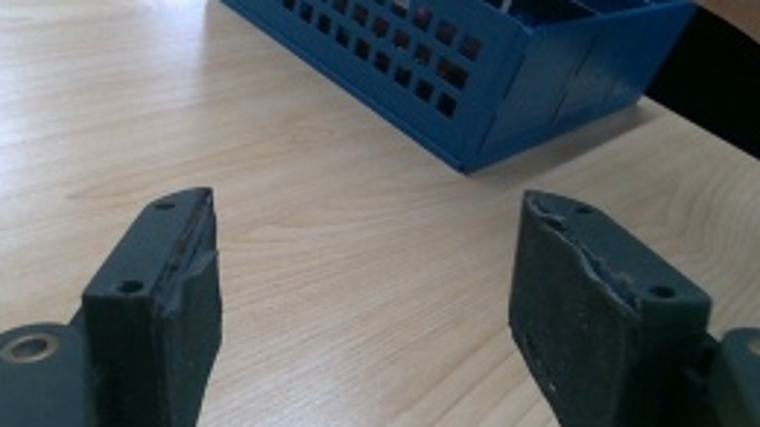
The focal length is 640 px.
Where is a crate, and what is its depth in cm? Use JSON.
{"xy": [489, 80], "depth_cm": 33.6}
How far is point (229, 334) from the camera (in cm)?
23.8
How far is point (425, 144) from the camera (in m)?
0.38
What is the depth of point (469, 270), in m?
0.30
